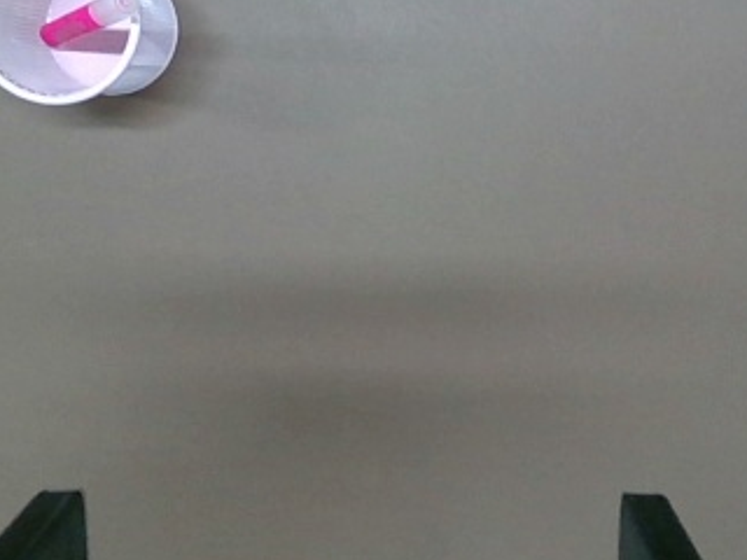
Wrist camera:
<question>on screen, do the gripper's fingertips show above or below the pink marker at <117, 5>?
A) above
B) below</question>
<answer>B</answer>
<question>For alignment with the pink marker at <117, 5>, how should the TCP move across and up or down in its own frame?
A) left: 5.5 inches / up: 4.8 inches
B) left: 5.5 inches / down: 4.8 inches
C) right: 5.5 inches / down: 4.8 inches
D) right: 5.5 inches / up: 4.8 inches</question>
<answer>A</answer>
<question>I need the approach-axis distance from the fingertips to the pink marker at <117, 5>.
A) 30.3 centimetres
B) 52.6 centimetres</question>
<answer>A</answer>
